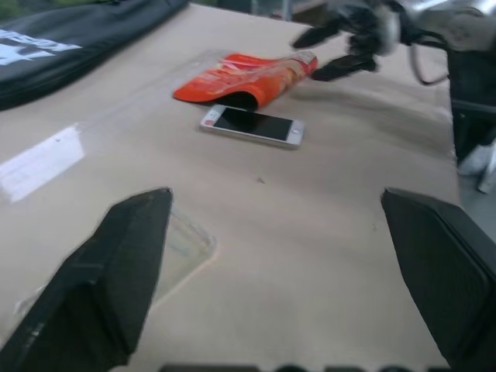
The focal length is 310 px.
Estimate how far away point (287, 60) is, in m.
0.437
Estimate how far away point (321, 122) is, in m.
0.372
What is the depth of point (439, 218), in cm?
7.1
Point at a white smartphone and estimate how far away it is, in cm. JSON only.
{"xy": [225, 120], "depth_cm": 35.7}
